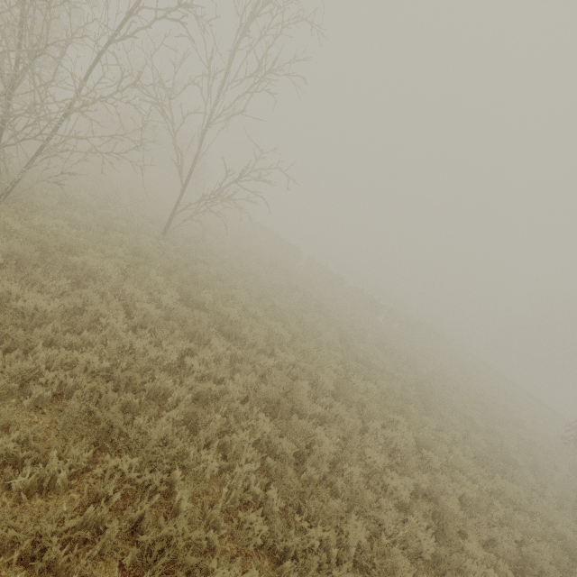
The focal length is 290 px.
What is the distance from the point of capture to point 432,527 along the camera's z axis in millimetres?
5805

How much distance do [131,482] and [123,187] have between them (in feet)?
56.7

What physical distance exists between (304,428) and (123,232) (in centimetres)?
963

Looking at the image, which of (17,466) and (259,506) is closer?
(17,466)

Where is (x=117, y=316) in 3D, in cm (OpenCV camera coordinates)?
(-352, 59, 595)

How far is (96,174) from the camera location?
16.3m

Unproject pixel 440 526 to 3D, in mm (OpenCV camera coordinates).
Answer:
(3120, 4898, 5926)

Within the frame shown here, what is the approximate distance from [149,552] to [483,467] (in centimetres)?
1132

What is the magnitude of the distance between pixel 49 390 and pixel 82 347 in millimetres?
815

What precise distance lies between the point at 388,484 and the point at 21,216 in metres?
12.0

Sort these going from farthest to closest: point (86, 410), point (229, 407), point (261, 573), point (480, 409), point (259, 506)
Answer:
1. point (480, 409)
2. point (229, 407)
3. point (259, 506)
4. point (86, 410)
5. point (261, 573)

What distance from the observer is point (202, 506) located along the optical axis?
4.20 m

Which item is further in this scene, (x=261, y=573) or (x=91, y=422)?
(x=91, y=422)

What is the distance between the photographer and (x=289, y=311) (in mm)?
13836

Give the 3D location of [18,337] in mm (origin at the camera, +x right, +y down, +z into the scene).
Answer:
(-4354, 792, 4652)

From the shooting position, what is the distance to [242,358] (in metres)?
7.89

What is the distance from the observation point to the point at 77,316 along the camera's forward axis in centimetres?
579

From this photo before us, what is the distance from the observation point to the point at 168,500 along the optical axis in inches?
158

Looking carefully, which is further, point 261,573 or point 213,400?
point 213,400

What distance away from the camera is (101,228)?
10.1 metres

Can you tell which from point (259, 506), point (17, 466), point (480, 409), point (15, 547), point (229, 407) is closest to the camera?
point (15, 547)

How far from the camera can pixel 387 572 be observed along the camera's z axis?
178 inches

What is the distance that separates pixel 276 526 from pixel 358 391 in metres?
6.19
